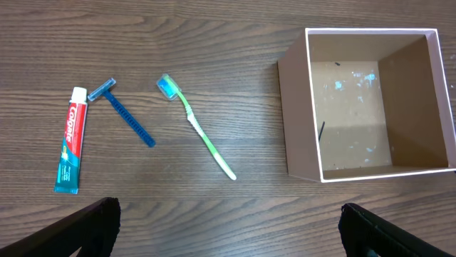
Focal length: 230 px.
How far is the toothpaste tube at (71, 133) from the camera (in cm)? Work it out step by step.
Physical size ≈ 14.4 cm
Edge pixels: (65, 192), (77, 87)
Size in pixels = √((77 − 65)² + (192 − 87)²) = 106 px
Distance from the camera = focal length × physical size ÷ size in pixels = 230 × 14.4 ÷ 106 = 31.2 cm
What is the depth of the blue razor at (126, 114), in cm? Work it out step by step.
Physical size ≈ 10.9 cm
Edge pixels: (99, 87), (154, 142)
Size in pixels = √((154 − 99)² + (142 − 87)²) = 78 px
Distance from the camera = focal length × physical size ÷ size in pixels = 230 × 10.9 ÷ 78 = 32.1 cm
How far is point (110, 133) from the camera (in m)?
0.335
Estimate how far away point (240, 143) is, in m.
0.357
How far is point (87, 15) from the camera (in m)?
0.351
